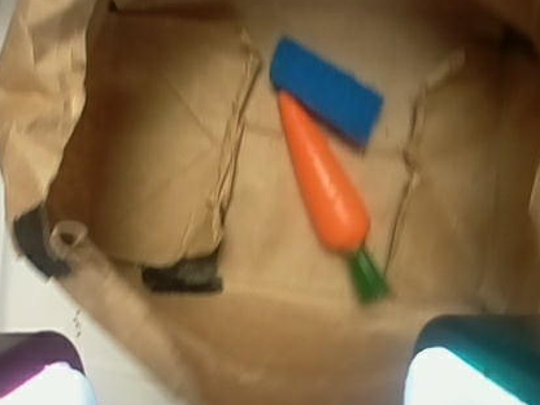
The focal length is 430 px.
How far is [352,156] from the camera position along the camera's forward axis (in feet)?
0.843

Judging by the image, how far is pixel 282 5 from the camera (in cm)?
25.4

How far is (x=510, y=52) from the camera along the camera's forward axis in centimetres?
24.3

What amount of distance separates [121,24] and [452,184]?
0.222m

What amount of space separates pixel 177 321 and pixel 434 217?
156mm

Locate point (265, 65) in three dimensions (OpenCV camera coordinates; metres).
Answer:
(-0.002, -0.082, 0.256)

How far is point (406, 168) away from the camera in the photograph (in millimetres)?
255

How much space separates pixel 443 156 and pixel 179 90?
160 mm

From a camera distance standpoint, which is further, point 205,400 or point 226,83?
point 226,83

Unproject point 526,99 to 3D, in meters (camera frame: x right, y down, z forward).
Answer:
(0.139, -0.056, 0.237)

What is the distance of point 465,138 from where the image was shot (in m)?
0.251

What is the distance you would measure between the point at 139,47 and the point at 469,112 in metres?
0.199

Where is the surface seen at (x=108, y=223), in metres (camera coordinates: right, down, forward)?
(-0.099, 0.013, 0.256)

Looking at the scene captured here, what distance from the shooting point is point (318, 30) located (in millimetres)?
255

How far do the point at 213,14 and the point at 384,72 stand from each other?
4.23 inches

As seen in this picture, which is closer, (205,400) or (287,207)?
(205,400)

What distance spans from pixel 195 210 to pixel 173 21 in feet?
0.381

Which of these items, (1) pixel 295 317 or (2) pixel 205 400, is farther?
(1) pixel 295 317

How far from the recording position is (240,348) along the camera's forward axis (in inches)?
8.19

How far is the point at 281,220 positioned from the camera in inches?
10.11

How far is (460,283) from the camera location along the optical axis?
0.820ft
